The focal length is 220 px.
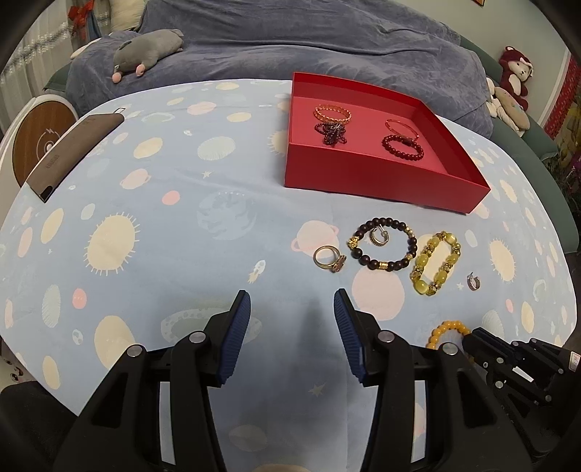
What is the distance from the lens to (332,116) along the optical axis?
303 millimetres

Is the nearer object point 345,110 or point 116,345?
point 116,345

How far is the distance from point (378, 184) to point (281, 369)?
176 millimetres

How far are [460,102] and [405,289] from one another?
3.894 feet

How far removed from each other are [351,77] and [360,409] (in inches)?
37.67

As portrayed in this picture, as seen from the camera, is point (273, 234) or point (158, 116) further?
point (158, 116)

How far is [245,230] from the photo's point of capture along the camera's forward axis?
18.2 centimetres

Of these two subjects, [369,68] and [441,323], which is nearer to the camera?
[441,323]

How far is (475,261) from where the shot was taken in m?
0.188

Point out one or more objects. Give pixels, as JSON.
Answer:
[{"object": "grey plush", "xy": [149, 47]}, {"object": "yellow-green bracelet", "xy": [435, 263]}, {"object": "dark bead bracelet", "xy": [384, 244]}, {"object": "red-flower ring", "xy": [328, 259]}, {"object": "brown case", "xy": [73, 153]}]

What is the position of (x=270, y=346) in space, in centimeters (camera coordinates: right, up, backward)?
(-1.4, -7.3, -13.6)

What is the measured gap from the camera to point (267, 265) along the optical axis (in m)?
0.167

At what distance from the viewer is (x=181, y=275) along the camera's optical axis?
0.156 m

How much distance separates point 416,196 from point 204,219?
0.209 meters

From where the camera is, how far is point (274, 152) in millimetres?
239

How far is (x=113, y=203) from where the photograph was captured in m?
0.183

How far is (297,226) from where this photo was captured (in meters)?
0.187

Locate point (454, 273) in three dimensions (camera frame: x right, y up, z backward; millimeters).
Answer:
(163, -38, -178)
